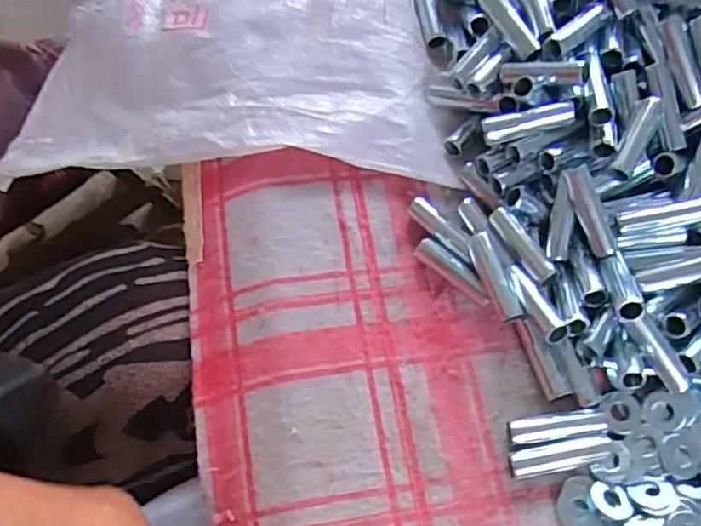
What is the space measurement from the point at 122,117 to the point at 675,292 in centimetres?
30.3

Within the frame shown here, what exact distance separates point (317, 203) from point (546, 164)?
112mm

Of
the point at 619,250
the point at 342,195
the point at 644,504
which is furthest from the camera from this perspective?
the point at 342,195

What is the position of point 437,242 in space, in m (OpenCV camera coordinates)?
(0.042, -0.010, 0.314)

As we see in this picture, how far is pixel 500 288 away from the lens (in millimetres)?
295

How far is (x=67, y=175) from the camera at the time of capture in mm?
626

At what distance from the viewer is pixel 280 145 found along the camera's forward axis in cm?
33.3

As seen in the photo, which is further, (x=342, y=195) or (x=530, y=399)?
(x=342, y=195)

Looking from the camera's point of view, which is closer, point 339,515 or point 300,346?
point 339,515

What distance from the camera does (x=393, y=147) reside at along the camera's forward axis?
1.089 ft

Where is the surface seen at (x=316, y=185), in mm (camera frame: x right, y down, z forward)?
(-17, -39, 334)

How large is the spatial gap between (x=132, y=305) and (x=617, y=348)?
0.23m

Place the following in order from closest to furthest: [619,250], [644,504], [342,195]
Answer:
[644,504]
[619,250]
[342,195]

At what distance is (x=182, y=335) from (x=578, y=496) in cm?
19.5

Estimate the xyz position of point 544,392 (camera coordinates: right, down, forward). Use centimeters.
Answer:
(8.6, 5.8, 29.0)

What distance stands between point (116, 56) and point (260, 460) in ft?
0.80

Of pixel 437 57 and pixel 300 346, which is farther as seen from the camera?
pixel 437 57

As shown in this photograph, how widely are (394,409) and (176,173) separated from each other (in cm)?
61.7

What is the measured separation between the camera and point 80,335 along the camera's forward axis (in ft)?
1.06

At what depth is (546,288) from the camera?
0.30 meters

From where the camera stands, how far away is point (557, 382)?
0.29 meters

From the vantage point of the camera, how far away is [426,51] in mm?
359

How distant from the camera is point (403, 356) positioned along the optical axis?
0.30m
